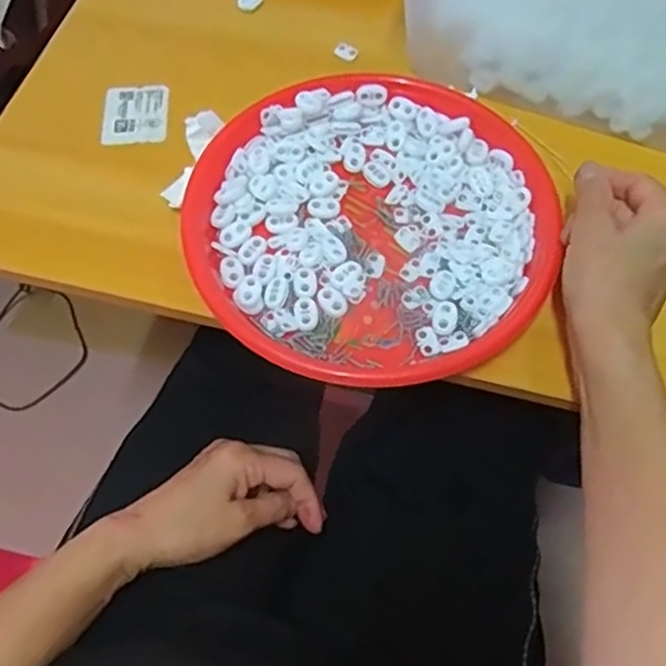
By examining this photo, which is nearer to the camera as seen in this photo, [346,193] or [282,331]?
[282,331]

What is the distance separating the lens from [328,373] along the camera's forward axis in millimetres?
390

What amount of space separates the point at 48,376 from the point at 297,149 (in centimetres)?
63.1

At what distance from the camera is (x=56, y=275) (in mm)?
445

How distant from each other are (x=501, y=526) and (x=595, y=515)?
142mm

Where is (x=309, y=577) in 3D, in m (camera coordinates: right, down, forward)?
(-0.017, 0.177, 0.482)

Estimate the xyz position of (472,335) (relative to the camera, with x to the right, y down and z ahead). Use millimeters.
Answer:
(86, 1, 408)

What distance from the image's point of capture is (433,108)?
0.48m

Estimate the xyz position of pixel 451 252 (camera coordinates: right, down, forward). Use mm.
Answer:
(77, -53, 434)

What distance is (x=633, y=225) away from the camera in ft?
1.23

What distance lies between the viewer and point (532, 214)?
17.26 inches

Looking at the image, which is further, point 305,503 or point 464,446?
point 464,446

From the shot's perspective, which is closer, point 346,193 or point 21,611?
point 21,611

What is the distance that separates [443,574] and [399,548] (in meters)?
0.04

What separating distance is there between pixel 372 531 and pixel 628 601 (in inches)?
8.67

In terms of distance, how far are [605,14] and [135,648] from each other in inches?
21.84

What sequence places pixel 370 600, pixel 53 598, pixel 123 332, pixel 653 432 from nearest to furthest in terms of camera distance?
1. pixel 653 432
2. pixel 53 598
3. pixel 370 600
4. pixel 123 332

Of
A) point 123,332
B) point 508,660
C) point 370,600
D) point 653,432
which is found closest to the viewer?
point 653,432

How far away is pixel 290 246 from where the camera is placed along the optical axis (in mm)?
437

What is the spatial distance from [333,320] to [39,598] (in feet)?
0.75

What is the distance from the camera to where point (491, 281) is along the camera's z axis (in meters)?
0.42

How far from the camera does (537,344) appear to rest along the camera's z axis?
424 mm

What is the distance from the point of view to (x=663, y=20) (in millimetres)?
485
